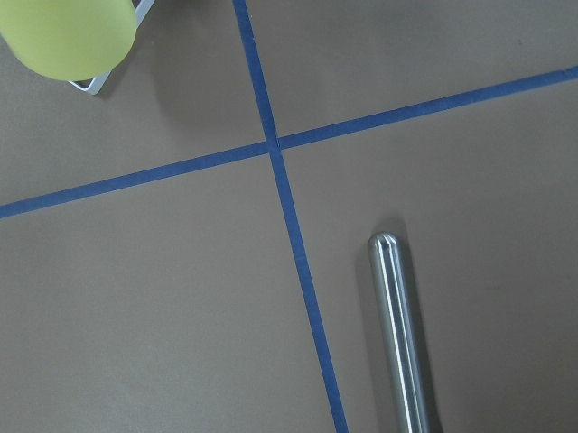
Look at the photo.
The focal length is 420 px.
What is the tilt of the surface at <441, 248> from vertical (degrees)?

90

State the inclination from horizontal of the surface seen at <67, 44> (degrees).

75

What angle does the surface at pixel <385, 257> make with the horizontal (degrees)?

8

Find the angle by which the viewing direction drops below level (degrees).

86

